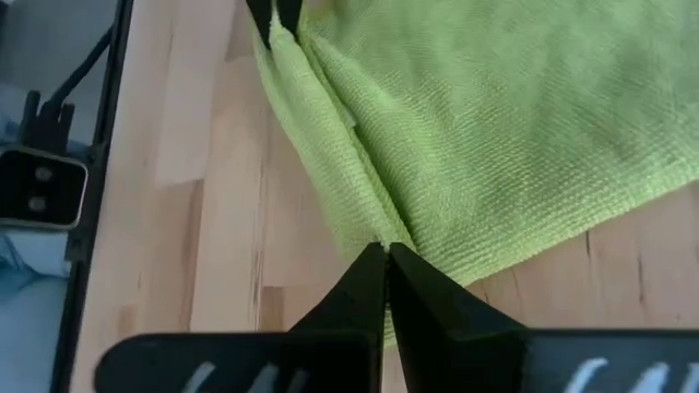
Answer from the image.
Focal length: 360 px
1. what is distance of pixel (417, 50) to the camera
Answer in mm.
145
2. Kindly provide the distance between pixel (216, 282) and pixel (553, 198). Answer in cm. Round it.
15
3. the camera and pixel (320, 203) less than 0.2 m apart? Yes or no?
Yes
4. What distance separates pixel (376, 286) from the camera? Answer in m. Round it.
0.08
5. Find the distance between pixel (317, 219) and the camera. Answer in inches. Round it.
6
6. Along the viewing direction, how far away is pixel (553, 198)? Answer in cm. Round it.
11
